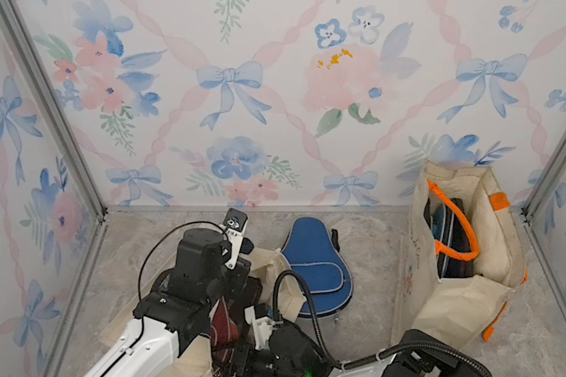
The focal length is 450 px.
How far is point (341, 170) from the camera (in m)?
1.179
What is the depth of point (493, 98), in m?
1.016
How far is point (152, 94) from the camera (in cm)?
101.0
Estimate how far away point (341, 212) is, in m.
1.237
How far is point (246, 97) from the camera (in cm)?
101.5
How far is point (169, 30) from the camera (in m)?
0.902
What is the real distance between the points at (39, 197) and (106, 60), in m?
0.331
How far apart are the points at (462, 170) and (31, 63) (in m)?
0.915
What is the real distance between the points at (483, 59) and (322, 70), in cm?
33.8
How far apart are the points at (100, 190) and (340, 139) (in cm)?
65.0
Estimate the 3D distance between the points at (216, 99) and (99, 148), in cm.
33.0
